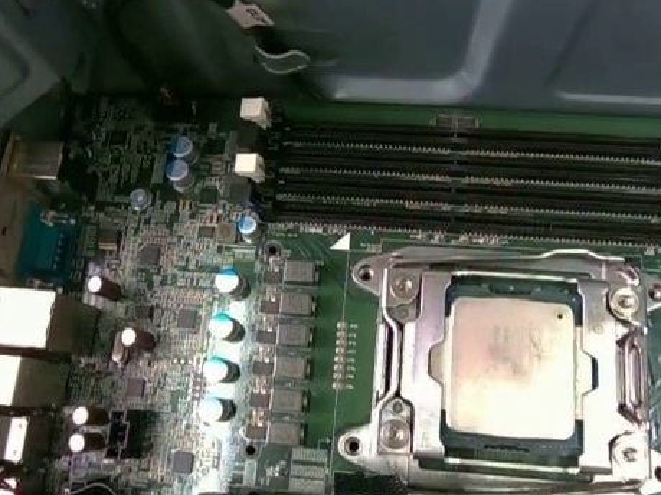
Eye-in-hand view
Depth estimate for the green motherboard at [307, 400], please. I need it in cm. Leave out the unit. Answer: 18.0
Let me know the depth of point [365, 51]. I need it in cm. Leave out the unit. Answer: 18.8
please estimate depth for point [321, 249]
I need it in cm. Leave out the unit. Answer: 19.4
Let me know the depth of point [186, 10]. I need it in cm. Leave out the unit. Answer: 17.0
Which has the lower depth value, point [56, 41] or point [641, 251]? Answer: point [56, 41]
